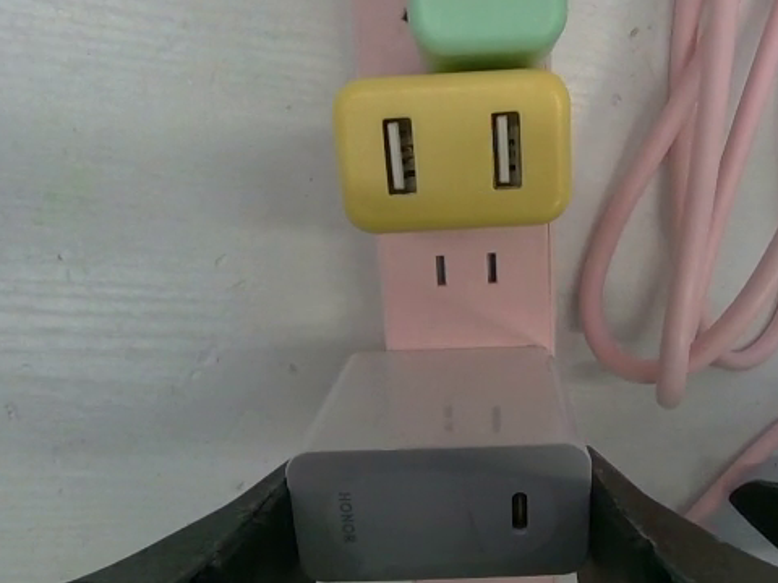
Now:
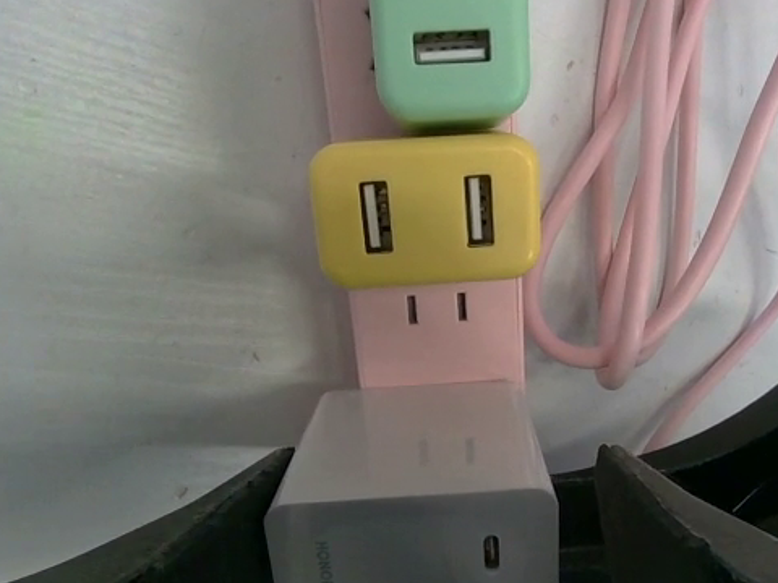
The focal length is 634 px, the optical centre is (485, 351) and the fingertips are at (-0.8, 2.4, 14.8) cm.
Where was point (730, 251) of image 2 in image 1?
out of view
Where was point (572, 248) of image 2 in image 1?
[648, 242]
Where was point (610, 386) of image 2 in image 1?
[667, 404]
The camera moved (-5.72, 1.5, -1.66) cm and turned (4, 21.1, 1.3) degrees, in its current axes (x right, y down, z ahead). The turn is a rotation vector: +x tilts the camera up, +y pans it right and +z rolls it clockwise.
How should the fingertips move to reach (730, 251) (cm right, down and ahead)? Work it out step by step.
Same point in image 1: out of view, so can't triangulate
Depth by eye ~ 29.0 cm
Right of the camera = (x - centre x) * depth / focal length = (730 - 485) * 29.0 / 634 = 11.2 cm
Down from the camera = (y - centre y) * depth / focal length = (251 - 351) * 29.0 / 634 = -4.6 cm
Offset = (right, down, depth) - fingertips = (11.2, -4.6, 29.0) - (-0.8, 2.4, 14.8) = (12.0, -7.0, 14.2) cm
Would the fingertips close on that exact spot? no
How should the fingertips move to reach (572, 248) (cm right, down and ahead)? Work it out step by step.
Same point in image 1: (648, 242)
Lens distortion: small
Without the rotation = (648, 242) rotated by (-4, -21.1, -1.3) degrees = (408, 289)
Parallax in x = 408 - 572 = -164 px
Pixels from centre = 408 - 485 = -77 px
Depth = (focal length * move right - pixels from centre * move ahead) / parallax = (634 * (-5.72) - (-77) * (-1.66)) / (-164) = (-3626.48 - 127.82) / (-164) = -3754.3 / (-164) = 22.9 cm
Right of the camera = (x - centre x) * depth / focal length = (572 - 485) * 22.9 / 634 = 3.1 cm
Down from the camera = (y - centre y) * depth / focal length = (248 - 351) * 22.9 / 634 = -3.7 cm
Offset = (right, down, depth) - fingertips = (3.1, -3.7, 22.9) - (-0.8, 2.4, 14.8) = (3.9, -6.1, 8.1) cm
Would the fingertips close on that exact spot? no
